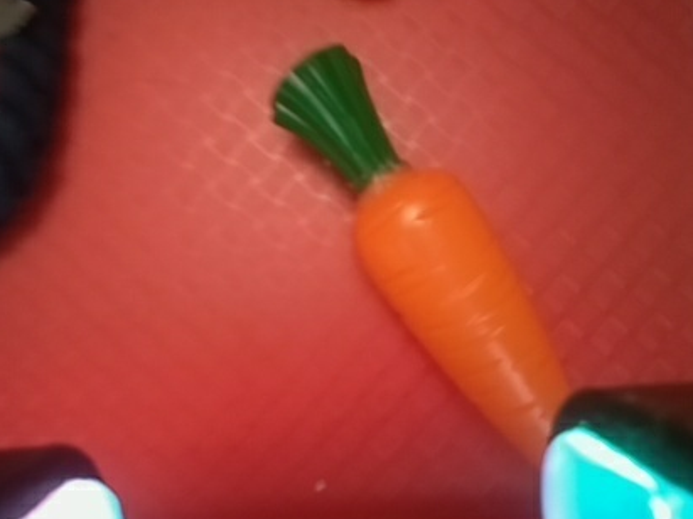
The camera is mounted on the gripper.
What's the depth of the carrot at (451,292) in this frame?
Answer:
13.4 cm.
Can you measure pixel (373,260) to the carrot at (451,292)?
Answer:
2.1 cm.
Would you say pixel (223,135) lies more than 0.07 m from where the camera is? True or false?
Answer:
True.
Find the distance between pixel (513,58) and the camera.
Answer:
14.8 cm.
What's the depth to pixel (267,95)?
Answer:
14.9 cm.
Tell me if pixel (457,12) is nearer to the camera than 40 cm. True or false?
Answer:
True.
